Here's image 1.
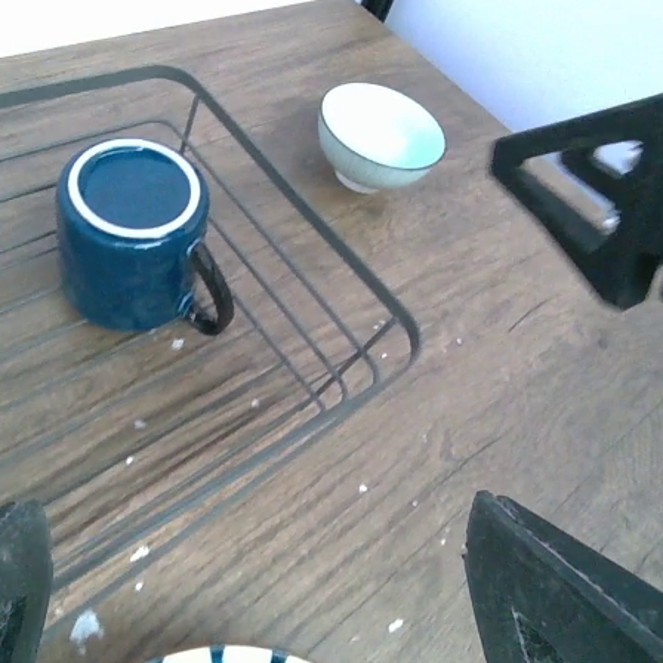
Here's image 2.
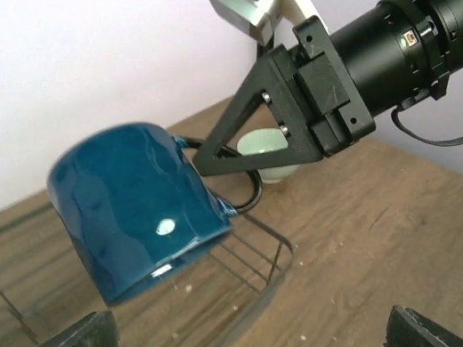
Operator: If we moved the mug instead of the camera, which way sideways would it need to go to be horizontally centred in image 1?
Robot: right
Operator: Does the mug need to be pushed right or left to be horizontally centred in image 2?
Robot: right
